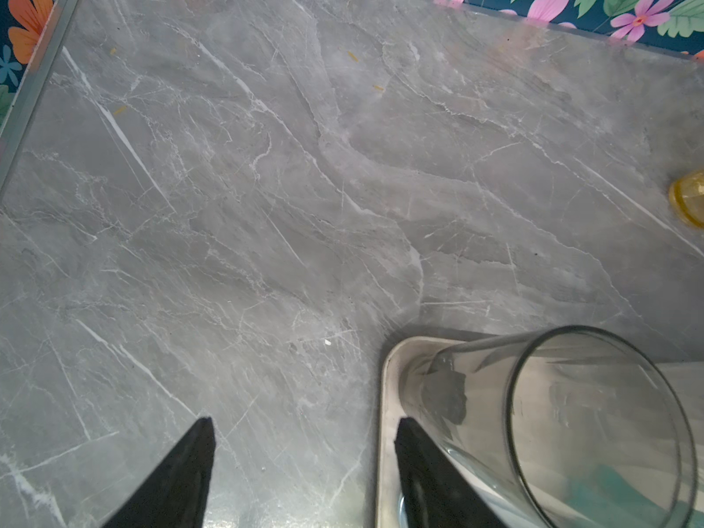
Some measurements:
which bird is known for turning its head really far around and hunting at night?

an owl

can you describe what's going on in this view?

a grey marble-patterned surface with white veins fills most of the view, and two dark gripper fingers poke in from the bottom. a clear glass sits in a shallow tray at the lower right, with something teal visible through it. there are bits of floral pattern in the top corners and a small yellow item at the right edge.

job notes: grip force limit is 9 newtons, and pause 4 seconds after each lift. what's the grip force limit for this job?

the grip force limit is 9 newtons.

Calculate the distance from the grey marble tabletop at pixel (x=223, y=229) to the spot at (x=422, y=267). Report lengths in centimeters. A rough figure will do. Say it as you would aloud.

nineteen centimetres

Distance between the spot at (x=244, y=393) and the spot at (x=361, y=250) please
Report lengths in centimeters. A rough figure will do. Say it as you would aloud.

sixteen centimetres

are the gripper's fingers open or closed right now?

open

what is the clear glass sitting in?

a shallow metallic tray

